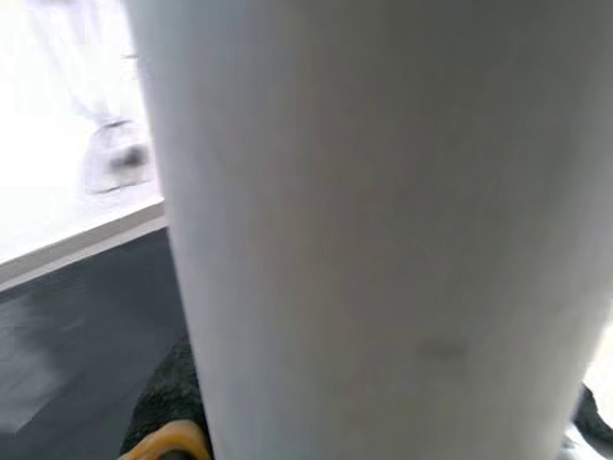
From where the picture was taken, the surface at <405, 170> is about 1.5 inches away.
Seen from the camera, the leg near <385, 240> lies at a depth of 1.6 inches.
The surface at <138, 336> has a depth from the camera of 11.5 inches.
